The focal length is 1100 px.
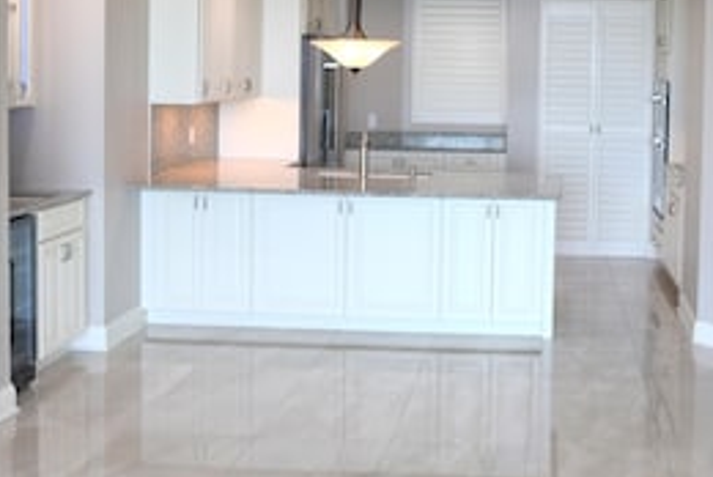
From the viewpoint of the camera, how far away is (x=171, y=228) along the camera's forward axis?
6503 mm

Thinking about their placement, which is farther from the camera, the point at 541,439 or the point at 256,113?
the point at 256,113

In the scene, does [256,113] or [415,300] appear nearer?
[415,300]

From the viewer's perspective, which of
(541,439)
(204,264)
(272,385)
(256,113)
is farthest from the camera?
(256,113)

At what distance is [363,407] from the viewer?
16.7ft

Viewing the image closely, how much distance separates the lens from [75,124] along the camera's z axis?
19.5 feet

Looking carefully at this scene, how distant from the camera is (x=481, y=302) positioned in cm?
623

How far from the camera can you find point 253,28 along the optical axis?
7.39 m

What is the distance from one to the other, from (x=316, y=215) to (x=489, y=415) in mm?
1824

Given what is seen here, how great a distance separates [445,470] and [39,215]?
238 cm

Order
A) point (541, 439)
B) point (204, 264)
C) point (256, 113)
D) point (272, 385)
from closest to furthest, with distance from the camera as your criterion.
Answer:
point (541, 439) → point (272, 385) → point (204, 264) → point (256, 113)

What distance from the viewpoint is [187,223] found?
6476mm

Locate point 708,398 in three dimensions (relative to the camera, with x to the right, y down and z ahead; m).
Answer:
(1.66, 0.76, 5.12)

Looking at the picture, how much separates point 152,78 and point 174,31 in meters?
0.30

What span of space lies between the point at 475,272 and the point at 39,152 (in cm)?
242

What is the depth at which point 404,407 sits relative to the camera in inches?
200

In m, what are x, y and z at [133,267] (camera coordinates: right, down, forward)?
(-1.24, 0.15, 6.46)

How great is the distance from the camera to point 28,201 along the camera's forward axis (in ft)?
18.3

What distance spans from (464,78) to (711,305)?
149 inches

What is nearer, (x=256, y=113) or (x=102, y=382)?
(x=102, y=382)

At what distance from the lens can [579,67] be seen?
875cm

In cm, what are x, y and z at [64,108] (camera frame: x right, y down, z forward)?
(-151, -70, 596)

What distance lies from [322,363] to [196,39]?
2012mm
